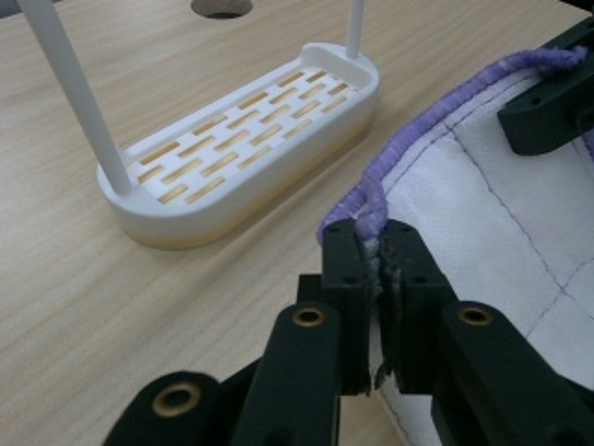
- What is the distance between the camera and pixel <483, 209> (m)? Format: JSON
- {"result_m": 0.131}
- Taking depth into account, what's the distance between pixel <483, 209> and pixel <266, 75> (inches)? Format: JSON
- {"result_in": 7.6}
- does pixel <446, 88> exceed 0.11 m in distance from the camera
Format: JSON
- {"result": true}
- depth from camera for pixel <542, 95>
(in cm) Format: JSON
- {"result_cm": 11.1}
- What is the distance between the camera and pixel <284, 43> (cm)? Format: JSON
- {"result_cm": 30.3}
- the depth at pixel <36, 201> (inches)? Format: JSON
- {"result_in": 8.1}
